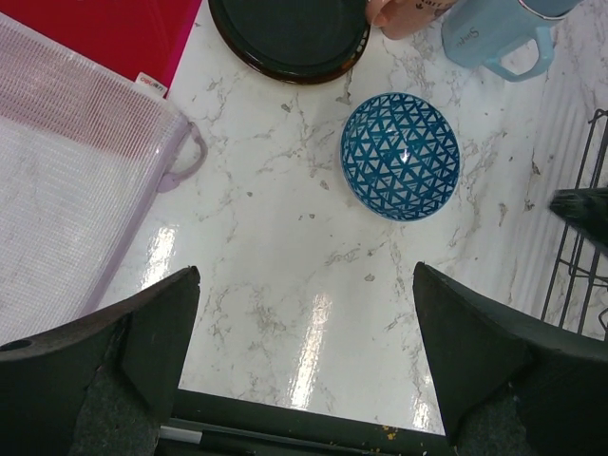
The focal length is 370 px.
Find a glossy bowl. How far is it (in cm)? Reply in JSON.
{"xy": [400, 156], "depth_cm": 37.6}
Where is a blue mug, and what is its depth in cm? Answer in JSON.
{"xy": [482, 30], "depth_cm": 35.4}
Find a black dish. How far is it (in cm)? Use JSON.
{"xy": [300, 42], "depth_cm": 34.4}
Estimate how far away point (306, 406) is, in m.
0.35
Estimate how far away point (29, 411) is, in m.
0.06
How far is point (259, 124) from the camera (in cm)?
36.1
